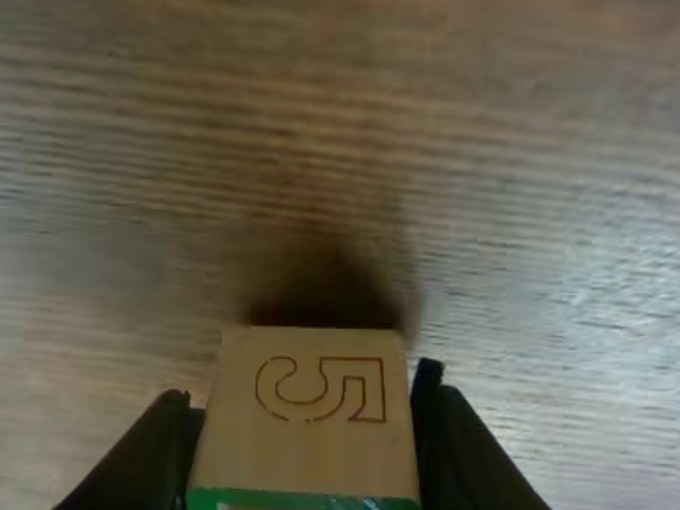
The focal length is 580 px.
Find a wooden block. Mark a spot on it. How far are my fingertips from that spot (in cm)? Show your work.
Where the fingertips would meet: at (272, 425), depth ≈ 9.5 cm
Wooden block: at (304, 454), depth ≈ 7.6 cm
Ahead = object depth − fingertip depth = 7.6 − 9.5 = -1.9 cm
Right of the fingertips ≈ 0.4 cm
Down from the fingertips ≈ -0.3 cm
Total distance = √(ahead² + right² + down²) = √((-1.9)² + 0.4² + (-0.3)²) = 2.0 cm
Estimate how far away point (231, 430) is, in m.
0.080
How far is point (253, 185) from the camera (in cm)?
9.2
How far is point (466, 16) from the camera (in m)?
0.080
